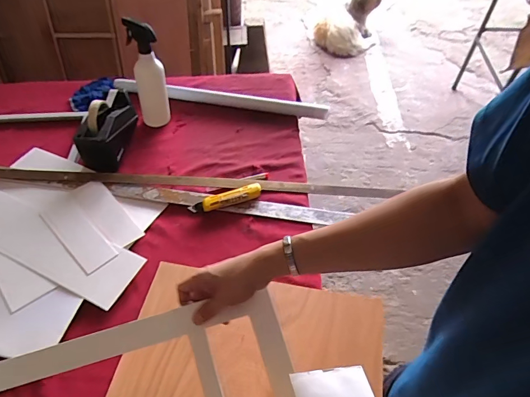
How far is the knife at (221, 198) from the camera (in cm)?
78.4
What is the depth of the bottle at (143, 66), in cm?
88.9
